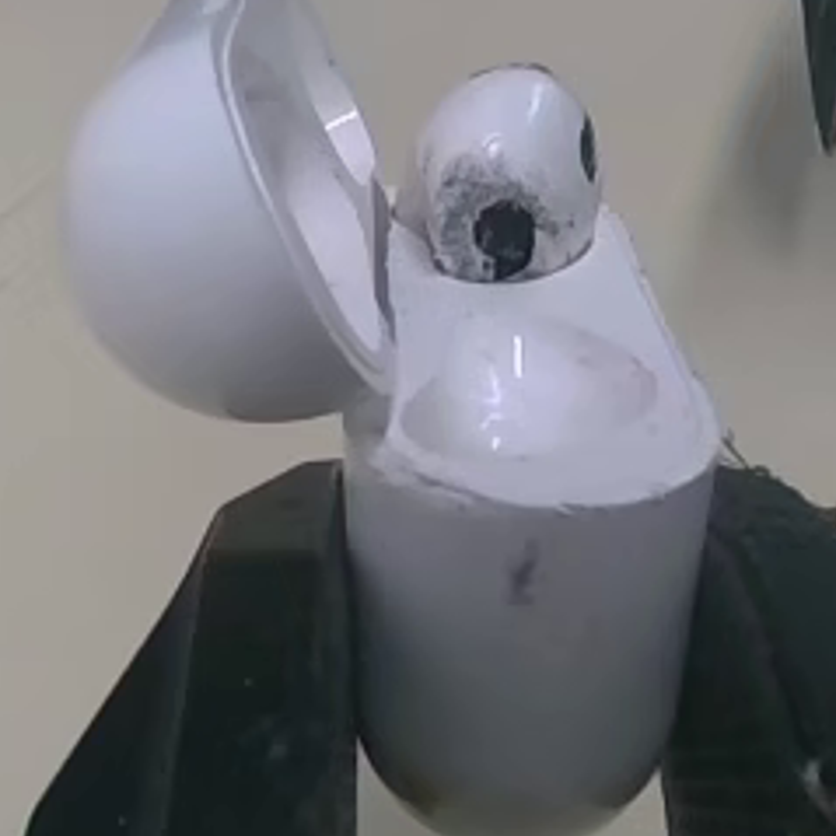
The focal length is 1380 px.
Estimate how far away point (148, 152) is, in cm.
7.0
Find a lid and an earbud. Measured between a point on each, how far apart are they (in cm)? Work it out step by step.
Lid: at (225, 204), depth ~ 6.9 cm
Earbud: at (505, 190), depth ~ 8.0 cm
Offset across the image ~ 1.5 cm
Depth offset = 8.0 - 6.9 = 1.1 cm
Straight-line distance = sqrt(offset across the image**2 + depth offset**2) = sqrt(1.5**2 + 1.1**2) = 1.9 cm
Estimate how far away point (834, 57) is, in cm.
30.0
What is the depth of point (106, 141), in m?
0.072
